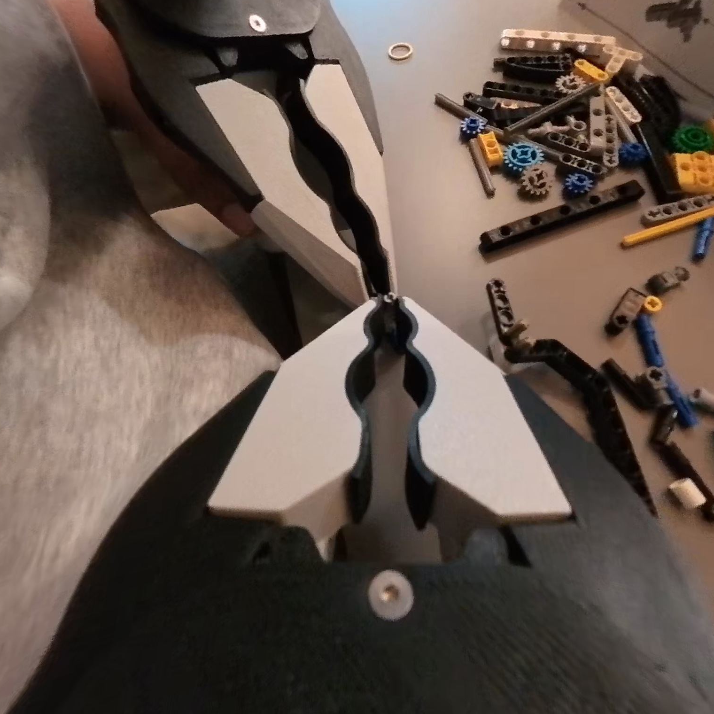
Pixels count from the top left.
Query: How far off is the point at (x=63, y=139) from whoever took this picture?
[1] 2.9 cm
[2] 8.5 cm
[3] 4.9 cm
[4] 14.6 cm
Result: 4
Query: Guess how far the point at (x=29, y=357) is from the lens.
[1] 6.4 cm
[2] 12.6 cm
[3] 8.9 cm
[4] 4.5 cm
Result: 2
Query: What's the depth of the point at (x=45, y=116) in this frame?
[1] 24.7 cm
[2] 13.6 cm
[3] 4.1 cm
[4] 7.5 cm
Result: 2
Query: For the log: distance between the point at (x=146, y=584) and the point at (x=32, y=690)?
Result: 1.4 cm
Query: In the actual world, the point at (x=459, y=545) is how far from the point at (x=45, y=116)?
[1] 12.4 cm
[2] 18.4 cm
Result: 2
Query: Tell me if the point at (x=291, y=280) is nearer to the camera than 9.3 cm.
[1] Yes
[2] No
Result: 2
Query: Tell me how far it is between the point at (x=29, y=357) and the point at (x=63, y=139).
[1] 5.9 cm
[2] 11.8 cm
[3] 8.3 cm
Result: 3
